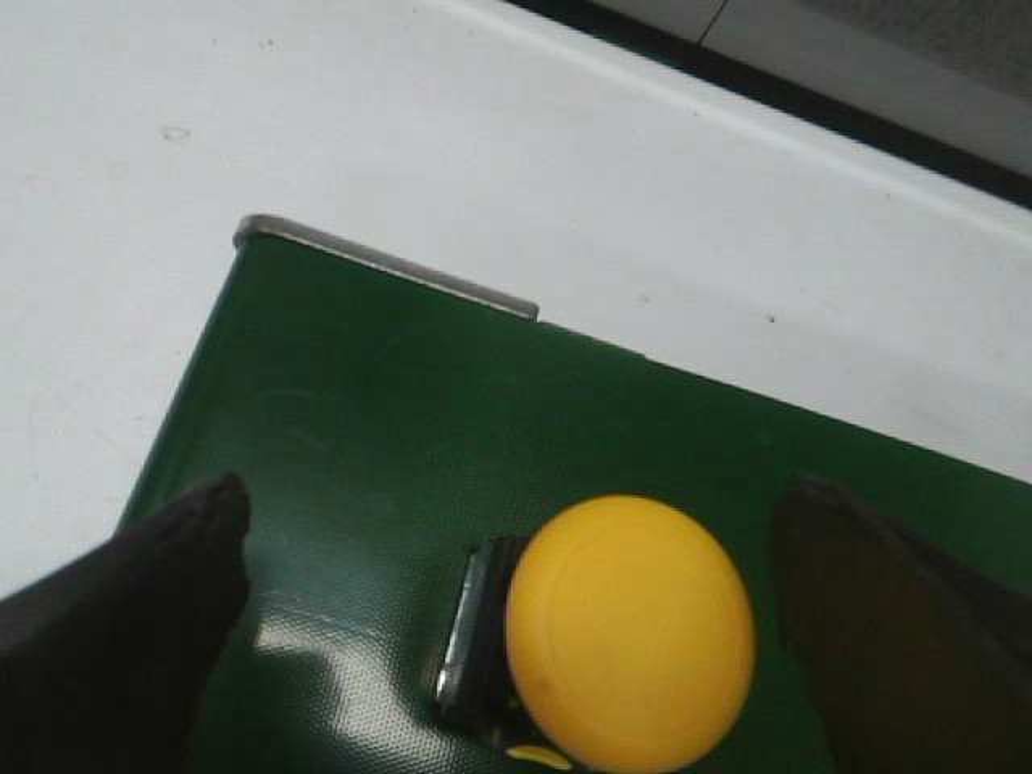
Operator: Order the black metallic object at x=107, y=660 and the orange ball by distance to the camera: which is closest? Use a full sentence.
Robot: Comparing how far the black metallic object at x=107, y=660 and the orange ball are from the camera, the nearer is the black metallic object.
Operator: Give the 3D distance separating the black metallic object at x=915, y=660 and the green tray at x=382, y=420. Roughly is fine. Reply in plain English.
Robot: Straight-line distance, the black metallic object at x=915, y=660 to the green tray at x=382, y=420: 0.13 m.
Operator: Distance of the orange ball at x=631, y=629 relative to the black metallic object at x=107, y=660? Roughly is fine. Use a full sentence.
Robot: Measured point to point, the black metallic object at x=107, y=660 and the orange ball at x=631, y=629 are 0.07 m apart.
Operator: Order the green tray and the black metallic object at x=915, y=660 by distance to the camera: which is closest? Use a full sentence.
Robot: Comparing the green tray with the black metallic object at x=915, y=660, the nearer to the camera is the black metallic object.
